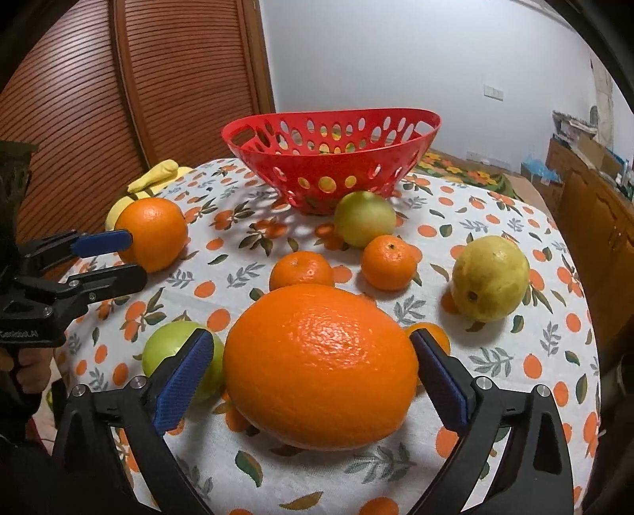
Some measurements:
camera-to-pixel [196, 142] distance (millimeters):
892
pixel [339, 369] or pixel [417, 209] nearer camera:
pixel [339, 369]
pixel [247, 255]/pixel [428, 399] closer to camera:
pixel [428, 399]
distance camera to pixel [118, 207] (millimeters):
538
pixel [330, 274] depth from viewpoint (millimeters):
166
